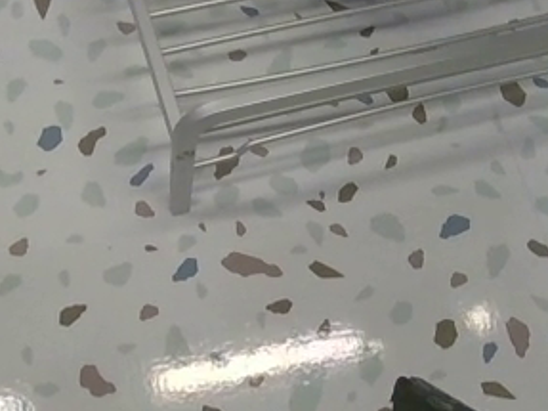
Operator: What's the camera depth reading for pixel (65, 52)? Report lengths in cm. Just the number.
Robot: 41.9
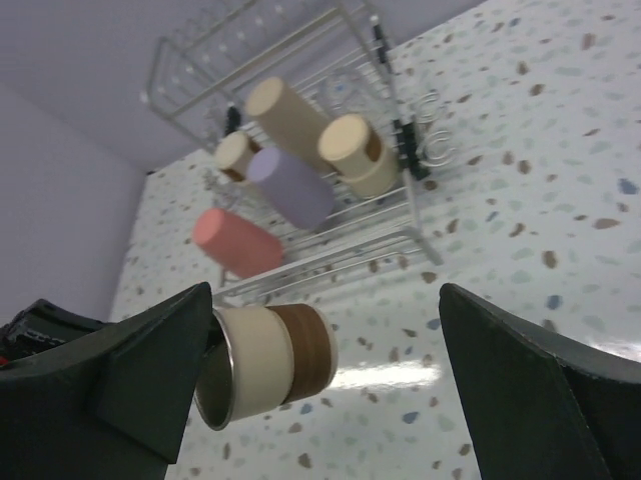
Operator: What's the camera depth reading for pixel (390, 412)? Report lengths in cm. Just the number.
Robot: 42.6
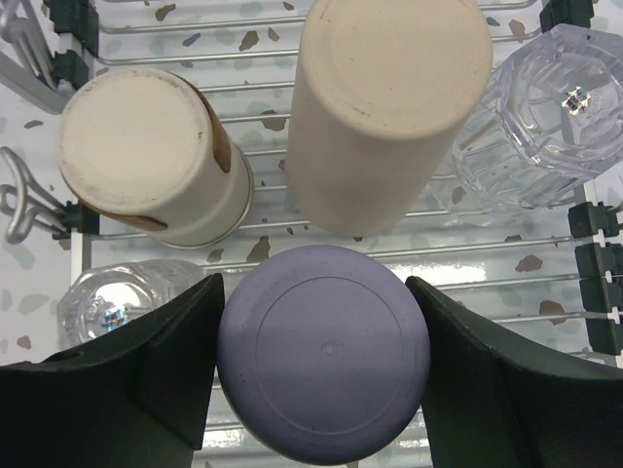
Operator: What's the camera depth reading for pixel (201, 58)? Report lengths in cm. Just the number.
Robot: 29.9
